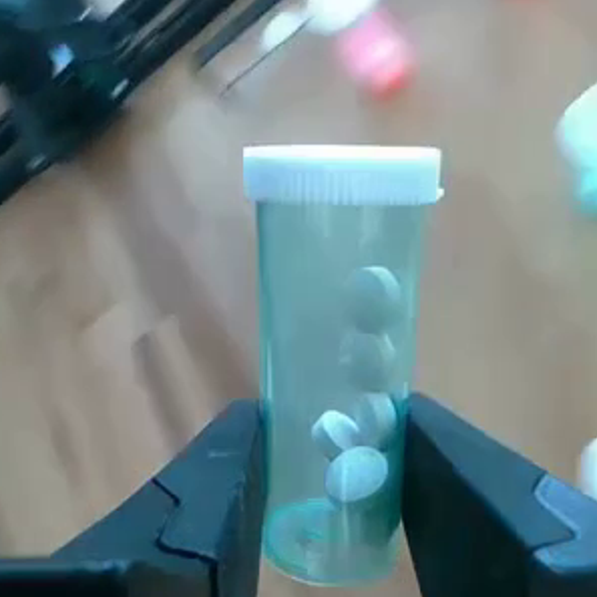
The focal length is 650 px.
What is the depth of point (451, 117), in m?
0.299
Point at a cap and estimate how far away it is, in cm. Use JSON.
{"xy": [292, 175], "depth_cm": 8.7}
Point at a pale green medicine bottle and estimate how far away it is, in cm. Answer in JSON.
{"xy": [346, 197], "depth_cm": 8.6}
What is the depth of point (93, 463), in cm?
53.3
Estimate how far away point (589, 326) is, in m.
0.256
